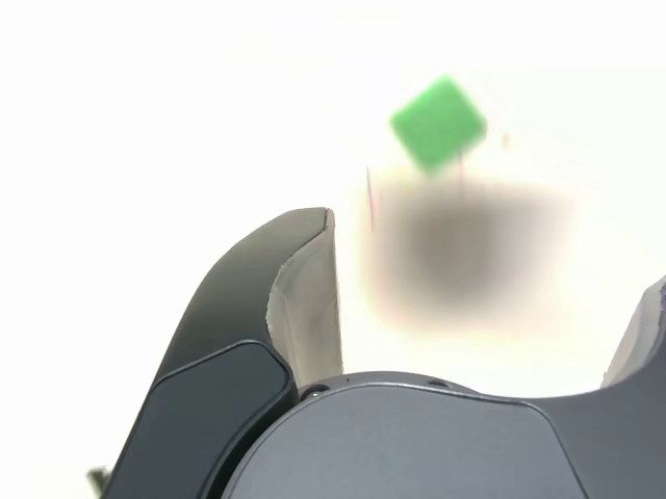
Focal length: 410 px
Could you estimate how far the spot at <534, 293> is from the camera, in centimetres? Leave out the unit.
29.7

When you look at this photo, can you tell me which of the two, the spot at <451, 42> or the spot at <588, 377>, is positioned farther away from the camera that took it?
spot at <588, 377>

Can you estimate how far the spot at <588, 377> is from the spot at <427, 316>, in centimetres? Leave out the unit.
14.1

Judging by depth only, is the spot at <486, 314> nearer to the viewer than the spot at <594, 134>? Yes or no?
No.

